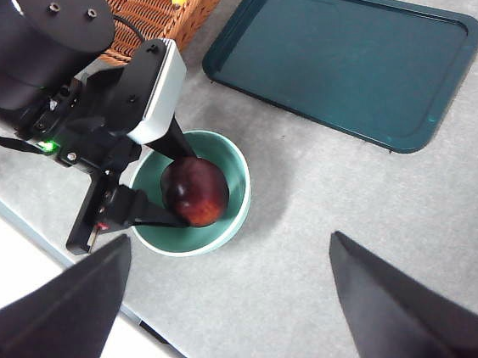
Is the claim 'the dark green tray at (x=373, y=67) is not on the left side of the photo' correct? yes
Nudging the dark green tray at (x=373, y=67) so it sits nearer the image's vertical centre line means moving it which way, left or right? left
